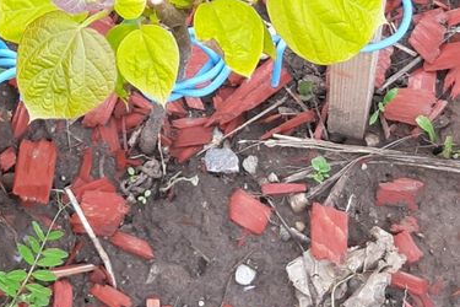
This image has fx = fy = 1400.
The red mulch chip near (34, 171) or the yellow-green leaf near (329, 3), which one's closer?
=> yellow-green leaf
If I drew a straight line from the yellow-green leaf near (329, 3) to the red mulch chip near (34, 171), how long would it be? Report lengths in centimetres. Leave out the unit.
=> 47
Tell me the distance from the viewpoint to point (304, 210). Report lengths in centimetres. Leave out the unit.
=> 148
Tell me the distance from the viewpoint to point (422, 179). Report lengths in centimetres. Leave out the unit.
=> 149
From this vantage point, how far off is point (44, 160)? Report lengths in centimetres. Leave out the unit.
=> 148
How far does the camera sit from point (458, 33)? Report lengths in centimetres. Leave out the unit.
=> 161
